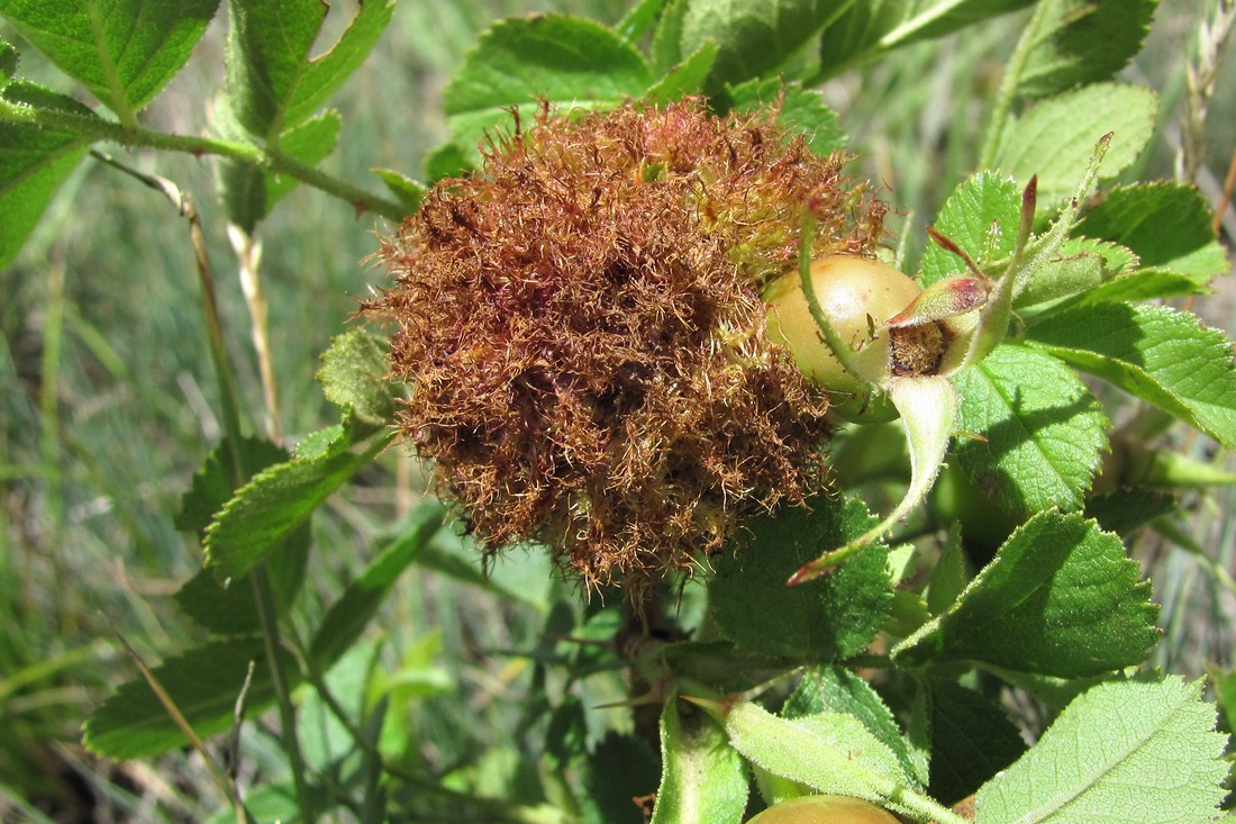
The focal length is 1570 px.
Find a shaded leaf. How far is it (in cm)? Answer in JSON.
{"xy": [1046, 605], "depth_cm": 14.1}
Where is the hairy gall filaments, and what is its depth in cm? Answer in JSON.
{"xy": [616, 333], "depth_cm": 13.5}
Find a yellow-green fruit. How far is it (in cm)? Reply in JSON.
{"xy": [847, 315], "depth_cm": 13.3}
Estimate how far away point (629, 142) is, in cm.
14.3
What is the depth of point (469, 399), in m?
0.136
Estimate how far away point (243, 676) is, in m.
0.191
